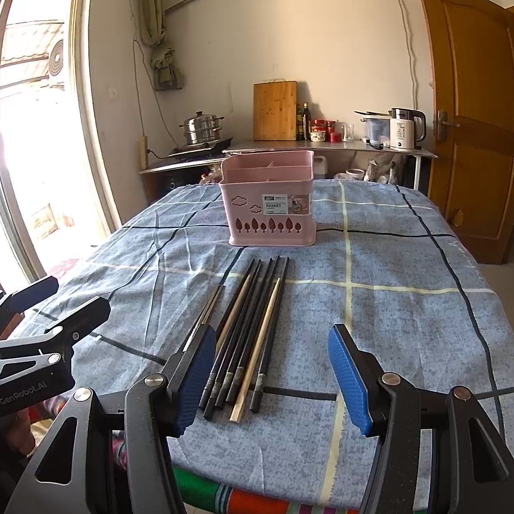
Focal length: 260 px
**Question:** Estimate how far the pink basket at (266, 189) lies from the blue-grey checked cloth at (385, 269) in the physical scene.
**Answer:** roughly 0.210 meters

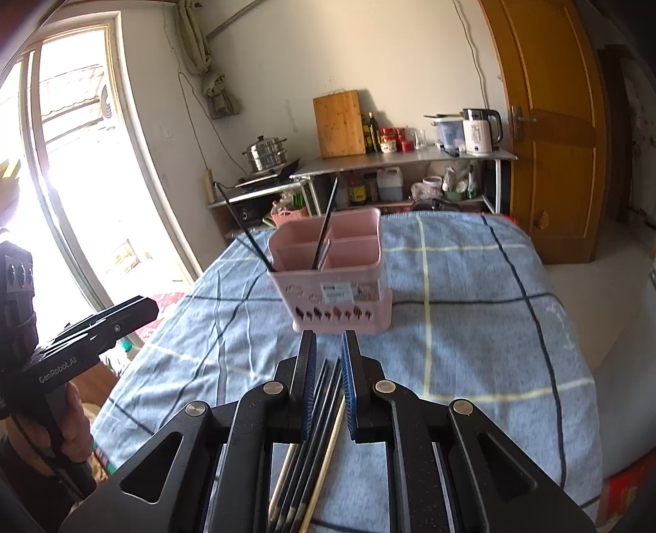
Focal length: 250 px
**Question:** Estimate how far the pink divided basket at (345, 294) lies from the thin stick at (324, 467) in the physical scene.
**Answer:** roughly 0.205 meters

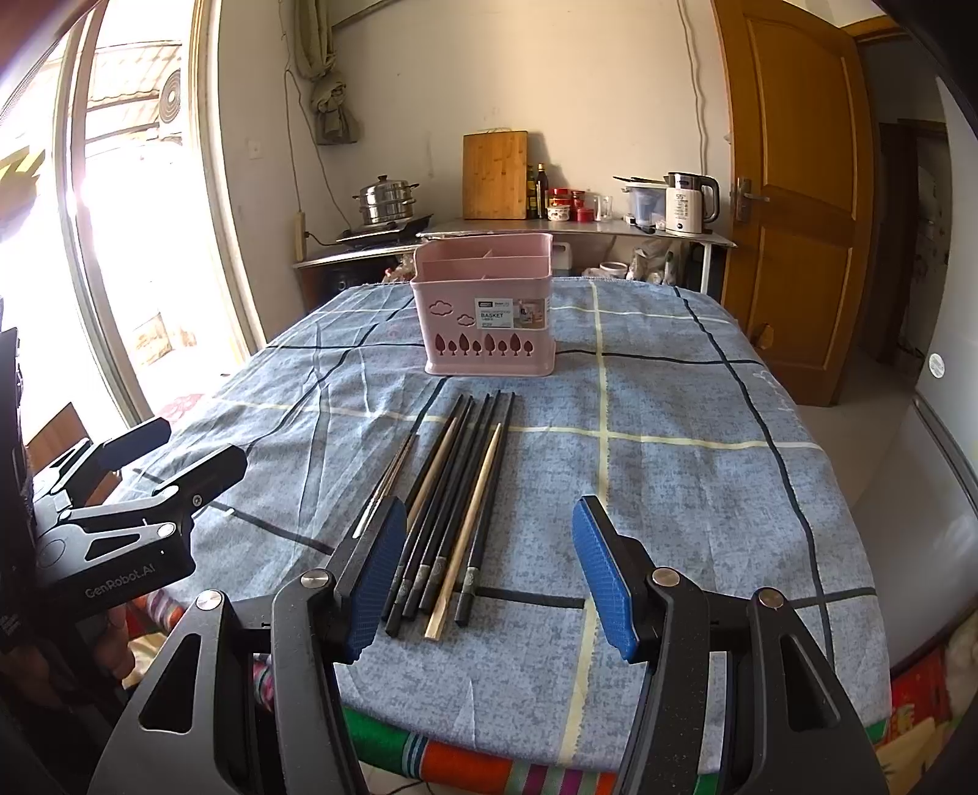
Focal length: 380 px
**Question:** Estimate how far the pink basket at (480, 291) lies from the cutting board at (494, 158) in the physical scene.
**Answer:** roughly 1.506 meters

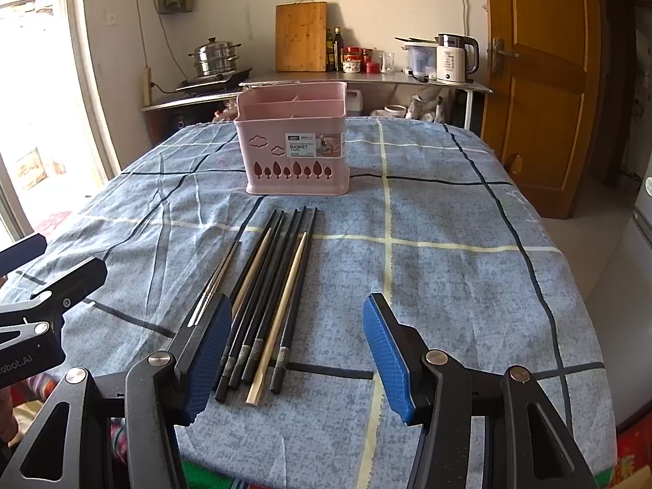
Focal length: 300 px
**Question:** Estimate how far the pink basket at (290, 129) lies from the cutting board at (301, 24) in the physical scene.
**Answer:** roughly 1.504 meters

